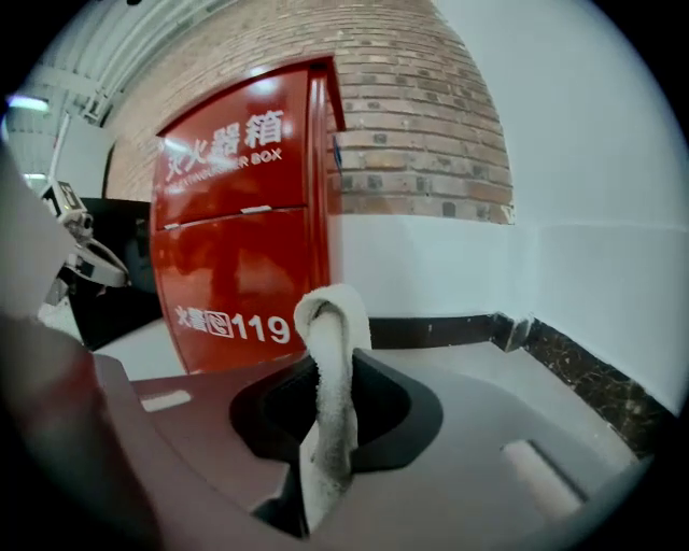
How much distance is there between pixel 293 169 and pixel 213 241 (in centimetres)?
13.5

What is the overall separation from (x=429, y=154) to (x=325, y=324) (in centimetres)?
49.9

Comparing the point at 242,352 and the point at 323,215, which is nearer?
the point at 323,215

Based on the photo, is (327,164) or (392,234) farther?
(392,234)

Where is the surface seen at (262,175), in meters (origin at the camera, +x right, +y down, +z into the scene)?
(-0.089, -0.106, 0.156)

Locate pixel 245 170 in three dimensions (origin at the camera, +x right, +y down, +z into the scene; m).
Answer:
(-0.111, -0.116, 0.155)

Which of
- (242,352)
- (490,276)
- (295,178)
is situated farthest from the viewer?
(490,276)

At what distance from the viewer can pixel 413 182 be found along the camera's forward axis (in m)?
0.37

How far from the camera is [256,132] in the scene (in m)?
0.14

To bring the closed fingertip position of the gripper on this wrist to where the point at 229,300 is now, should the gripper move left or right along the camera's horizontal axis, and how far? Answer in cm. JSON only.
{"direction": "left", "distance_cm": 13.9}

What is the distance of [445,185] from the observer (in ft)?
1.20

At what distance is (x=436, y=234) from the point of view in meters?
0.36

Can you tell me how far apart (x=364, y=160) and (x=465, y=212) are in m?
0.31

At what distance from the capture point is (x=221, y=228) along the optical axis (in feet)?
0.56

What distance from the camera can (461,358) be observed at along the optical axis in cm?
32.1

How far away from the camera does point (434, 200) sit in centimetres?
37.8

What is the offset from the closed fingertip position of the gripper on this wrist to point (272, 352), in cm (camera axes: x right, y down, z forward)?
(-8.4, 5.6, 8.6)

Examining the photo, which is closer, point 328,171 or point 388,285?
point 328,171

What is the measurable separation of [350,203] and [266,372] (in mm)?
409

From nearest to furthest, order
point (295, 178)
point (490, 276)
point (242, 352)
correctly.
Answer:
point (295, 178), point (242, 352), point (490, 276)

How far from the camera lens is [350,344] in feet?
0.30

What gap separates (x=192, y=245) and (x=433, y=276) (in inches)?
18.75

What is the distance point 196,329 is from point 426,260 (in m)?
0.49

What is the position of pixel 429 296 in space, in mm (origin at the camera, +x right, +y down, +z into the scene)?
(215, 64, 369)

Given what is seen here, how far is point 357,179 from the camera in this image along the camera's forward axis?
1.275 feet

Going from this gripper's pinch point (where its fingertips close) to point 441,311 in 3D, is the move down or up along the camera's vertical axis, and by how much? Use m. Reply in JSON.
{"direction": "down", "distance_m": 0.051}

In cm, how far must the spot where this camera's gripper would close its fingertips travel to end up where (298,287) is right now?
8.6
